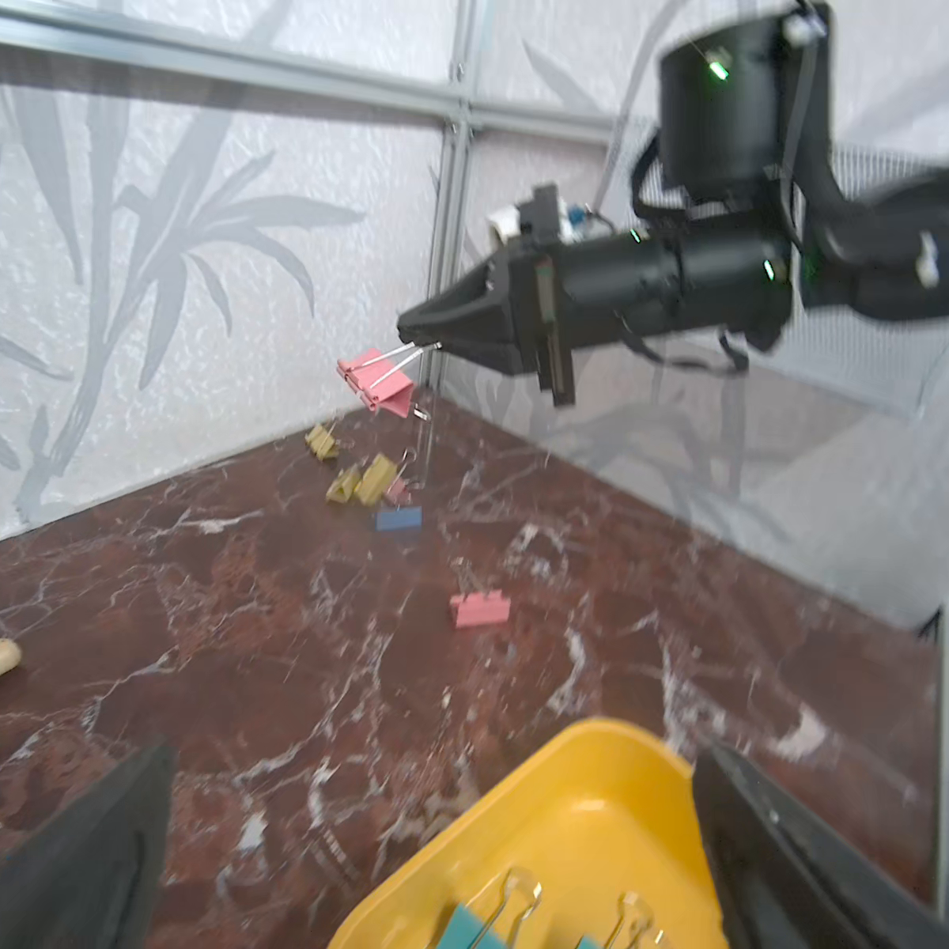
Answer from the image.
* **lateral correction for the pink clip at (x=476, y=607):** right 1.7 in
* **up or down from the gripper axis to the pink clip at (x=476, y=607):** down
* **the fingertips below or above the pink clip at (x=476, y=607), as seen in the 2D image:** below
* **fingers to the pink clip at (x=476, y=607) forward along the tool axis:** 12.5 in
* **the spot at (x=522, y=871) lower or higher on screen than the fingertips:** lower
